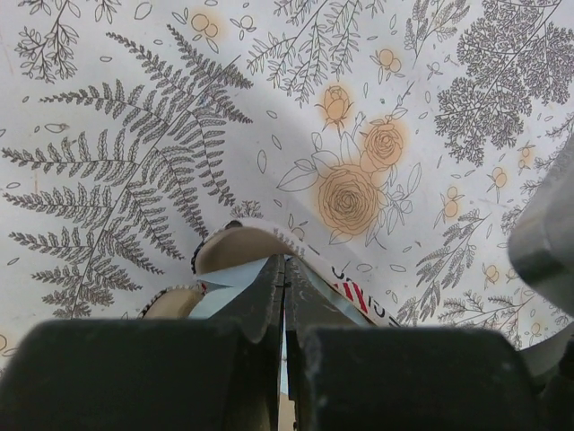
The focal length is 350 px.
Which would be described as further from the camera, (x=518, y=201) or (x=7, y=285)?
(x=518, y=201)

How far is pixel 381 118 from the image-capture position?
0.21m

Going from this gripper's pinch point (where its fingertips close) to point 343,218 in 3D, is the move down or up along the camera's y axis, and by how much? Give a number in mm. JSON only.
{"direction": "up", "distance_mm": 19}

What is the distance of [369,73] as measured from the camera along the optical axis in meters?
0.21

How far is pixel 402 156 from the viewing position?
0.720 feet

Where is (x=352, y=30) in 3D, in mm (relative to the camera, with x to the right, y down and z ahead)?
(37, -110, 202)

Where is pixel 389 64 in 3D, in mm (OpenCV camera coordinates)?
(62, -94, 211)

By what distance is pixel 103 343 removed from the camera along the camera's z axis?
32mm

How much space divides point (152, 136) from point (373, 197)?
0.13 meters

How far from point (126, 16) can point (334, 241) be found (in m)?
0.16

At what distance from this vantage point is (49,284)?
6.48 inches

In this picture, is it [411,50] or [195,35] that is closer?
[195,35]

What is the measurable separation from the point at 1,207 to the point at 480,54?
28.9 centimetres

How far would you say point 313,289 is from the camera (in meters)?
0.10

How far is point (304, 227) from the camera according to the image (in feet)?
0.67

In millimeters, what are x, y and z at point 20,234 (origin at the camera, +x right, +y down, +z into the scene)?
(-123, 7, 159)

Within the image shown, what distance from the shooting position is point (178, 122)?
0.18 meters

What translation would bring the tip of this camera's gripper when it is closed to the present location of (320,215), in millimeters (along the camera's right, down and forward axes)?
(21, -21, 56)

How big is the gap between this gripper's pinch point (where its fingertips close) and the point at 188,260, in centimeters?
6.1

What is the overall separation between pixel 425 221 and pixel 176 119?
6.48 inches

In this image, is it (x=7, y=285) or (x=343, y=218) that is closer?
(x=7, y=285)

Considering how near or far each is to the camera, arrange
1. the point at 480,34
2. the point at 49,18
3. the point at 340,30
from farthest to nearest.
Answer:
the point at 480,34, the point at 340,30, the point at 49,18

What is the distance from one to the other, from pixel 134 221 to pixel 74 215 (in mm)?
26

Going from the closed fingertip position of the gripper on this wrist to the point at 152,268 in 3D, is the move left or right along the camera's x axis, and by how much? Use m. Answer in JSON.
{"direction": "left", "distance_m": 0.068}

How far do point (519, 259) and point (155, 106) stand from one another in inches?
6.65

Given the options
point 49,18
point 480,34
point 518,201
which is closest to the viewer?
point 49,18

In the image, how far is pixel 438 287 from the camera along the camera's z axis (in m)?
0.24
